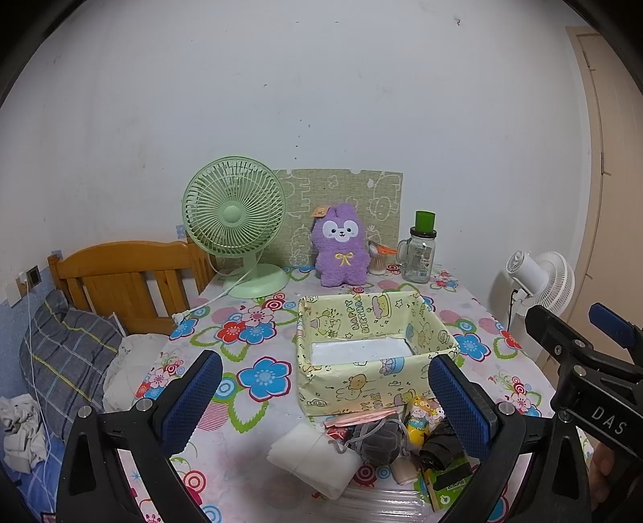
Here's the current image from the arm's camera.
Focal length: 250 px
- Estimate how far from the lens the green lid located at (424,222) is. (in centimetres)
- 56.7 cm
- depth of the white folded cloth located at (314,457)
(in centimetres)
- 20.5 cm
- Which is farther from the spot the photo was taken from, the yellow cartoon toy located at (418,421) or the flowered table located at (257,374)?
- the flowered table
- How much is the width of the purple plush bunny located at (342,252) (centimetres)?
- 13.3 cm
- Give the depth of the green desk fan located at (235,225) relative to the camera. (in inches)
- 17.6 in
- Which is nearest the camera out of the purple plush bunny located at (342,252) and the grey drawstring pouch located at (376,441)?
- the grey drawstring pouch
